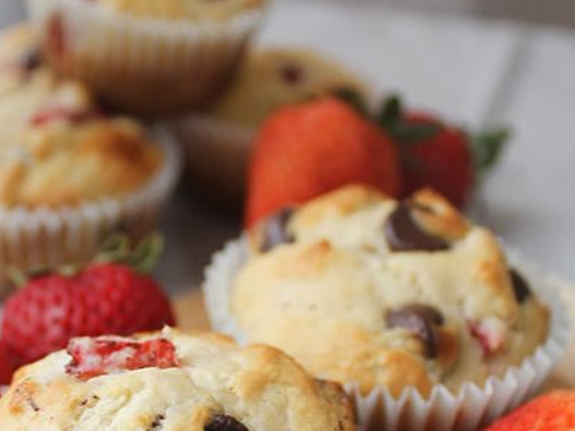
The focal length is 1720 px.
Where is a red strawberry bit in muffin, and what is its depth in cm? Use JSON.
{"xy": [118, 356], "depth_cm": 29.2}
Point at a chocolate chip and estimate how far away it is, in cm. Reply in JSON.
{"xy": [409, 232], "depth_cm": 34.1}
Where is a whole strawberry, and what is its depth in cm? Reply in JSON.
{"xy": [86, 302], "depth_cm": 33.7}
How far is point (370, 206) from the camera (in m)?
0.358
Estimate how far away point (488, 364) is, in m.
0.329
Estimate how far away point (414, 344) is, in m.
0.321
